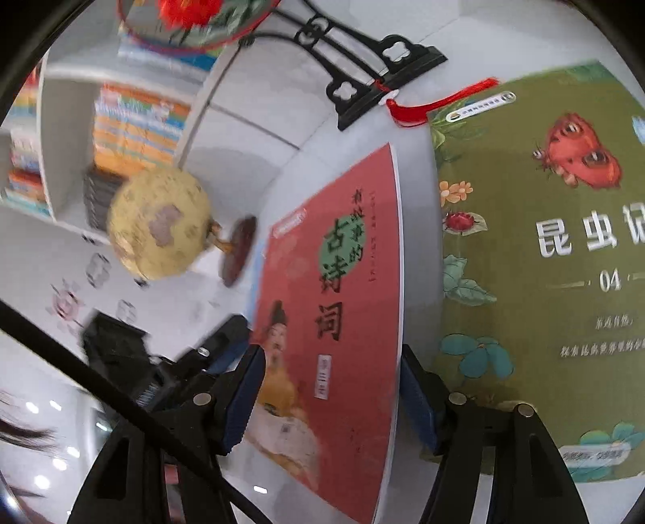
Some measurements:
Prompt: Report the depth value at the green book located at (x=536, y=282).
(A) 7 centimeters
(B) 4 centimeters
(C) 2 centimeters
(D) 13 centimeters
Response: (A)

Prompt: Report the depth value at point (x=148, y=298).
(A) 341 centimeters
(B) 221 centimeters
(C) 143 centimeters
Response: (C)

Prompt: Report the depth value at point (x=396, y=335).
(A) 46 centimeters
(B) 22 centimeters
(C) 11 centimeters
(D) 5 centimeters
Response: (C)

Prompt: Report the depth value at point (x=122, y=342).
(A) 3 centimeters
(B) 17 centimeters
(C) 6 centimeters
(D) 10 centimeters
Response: (B)

